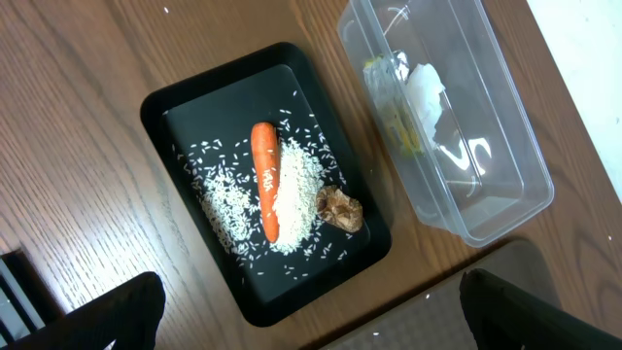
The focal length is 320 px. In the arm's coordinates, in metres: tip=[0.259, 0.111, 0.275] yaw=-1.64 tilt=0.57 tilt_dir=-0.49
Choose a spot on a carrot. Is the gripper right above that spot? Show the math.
Carrot: at (264, 144)
Where the gripper would land: (250, 216)
Offset right in the picture ≈ 0.013 m
Offset up in the picture ≈ 0.082 m
Picture right, in the arm's axes = (cos(yaw), sin(yaw)) = (cos(-1.64), sin(-1.64)) = (-0.069, -0.998)
Picture up, in the arm's axes = (-sin(yaw), cos(yaw)) = (0.998, -0.069)
Move = offset right × picture right + offset up × picture up = 0.013 × (-0.069, -0.998) + 0.082 × (0.998, -0.069) = (0.081, -0.019) m
Target = tip + move = (0.259, 0.111) + (0.081, -0.019) = (0.340, 0.092) m
Length of the move = √(0.081² + (-0.019)²) = 0.083 m
Lined up (within 0.02 m)? 0.083 ≥ 0.02, so no
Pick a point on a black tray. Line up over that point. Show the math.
Black tray: at (206, 108)
Where the gripper would land: (250, 216)
Offset right in the picture ≈ -0.053 m
Offset up in the picture ≈ 0.124 m
Picture right, in the arm's axes = (cos(yaw), sin(yaw)) = (cos(-1.64), sin(-1.64)) = (-0.069, -0.998)
Picture up, in the arm's axes = (-sin(yaw), cos(yaw)) = (0.998, -0.069)
Move = offset right × picture right + offset up × picture up = -0.053 × (-0.069, -0.998) + 0.124 × (0.998, -0.069) = (0.127, 0.044) m
Target = tip + move = (0.259, 0.111) + (0.127, 0.044) = (0.386, 0.155) m
Length of the move = √(0.127² + 0.044²) = 0.134 m
Lined up before moving (within 0.02 m)? 0.134 ≥ 0.02, so no
